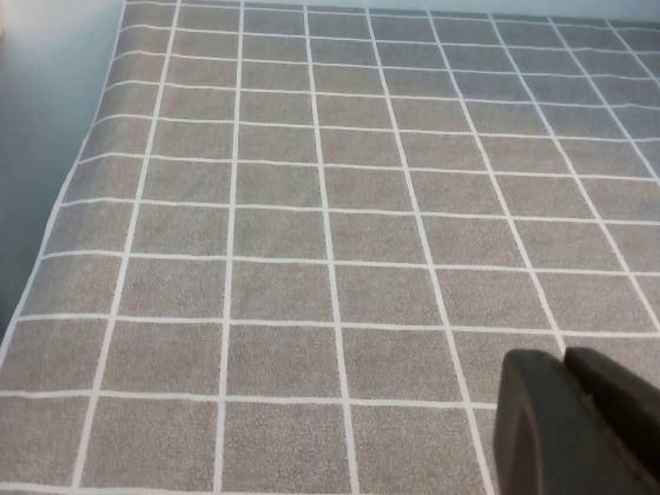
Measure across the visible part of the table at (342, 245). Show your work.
True size ≈ 31.7 cm
Endpoints: (41, 245), (652, 245)
Apparent size = 652 - 41 = 611 px
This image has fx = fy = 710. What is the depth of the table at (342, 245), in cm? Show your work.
Distance from the camera = focal length · true size / apparent size = 710 · 31.7 / 611 = 36.8 cm
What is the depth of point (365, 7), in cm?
58.8
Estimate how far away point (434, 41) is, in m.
0.551
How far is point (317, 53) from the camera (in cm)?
52.6
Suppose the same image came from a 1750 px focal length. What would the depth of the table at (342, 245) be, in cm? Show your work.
Distance from the camera = focal length · true size / apparent size = 1750 · 31.7 / 611 = 90.8 cm
